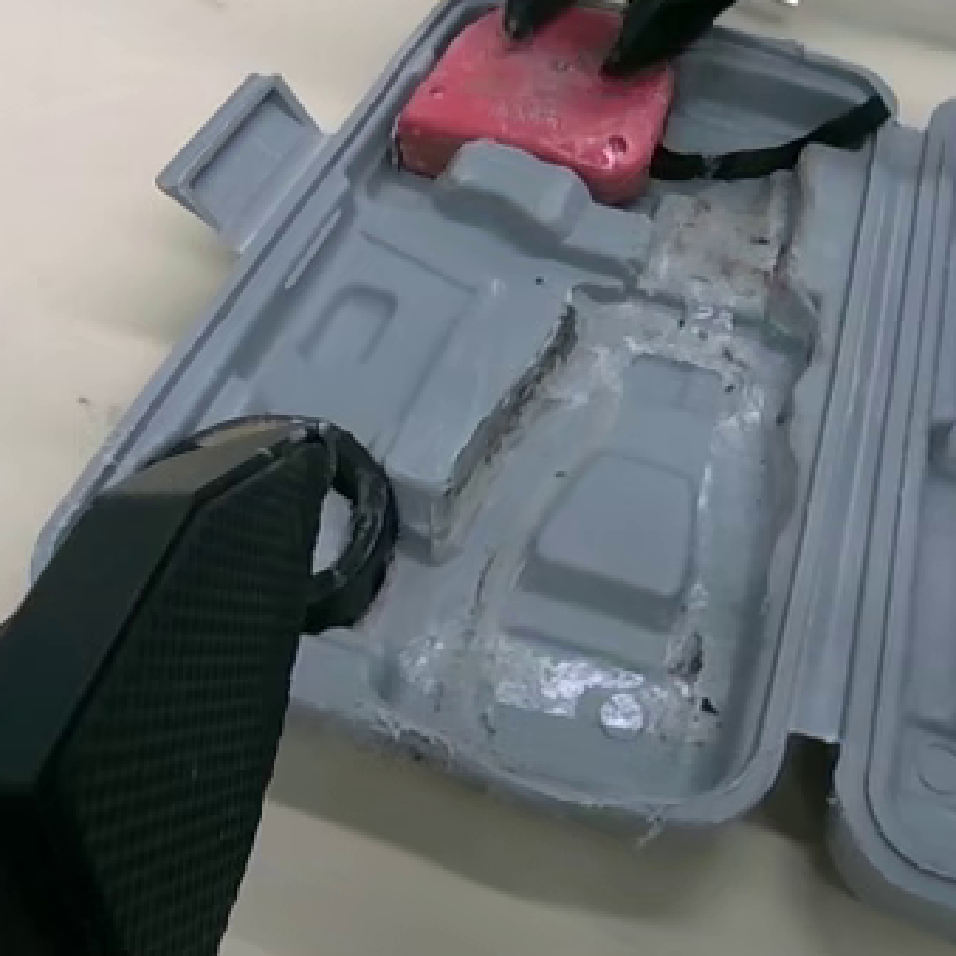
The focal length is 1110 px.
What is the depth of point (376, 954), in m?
0.153
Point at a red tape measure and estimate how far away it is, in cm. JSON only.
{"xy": [542, 111], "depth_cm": 25.9}
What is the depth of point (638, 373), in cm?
22.4
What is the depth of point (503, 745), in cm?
16.9
